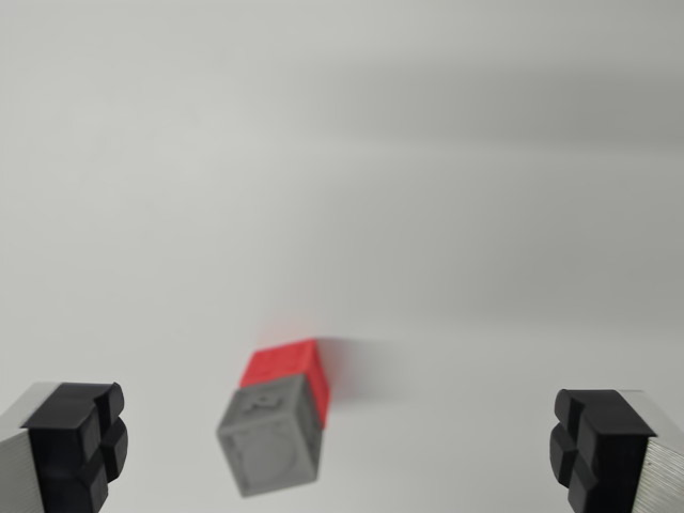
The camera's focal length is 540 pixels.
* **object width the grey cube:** 70 millimeters
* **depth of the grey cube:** 352 millimeters
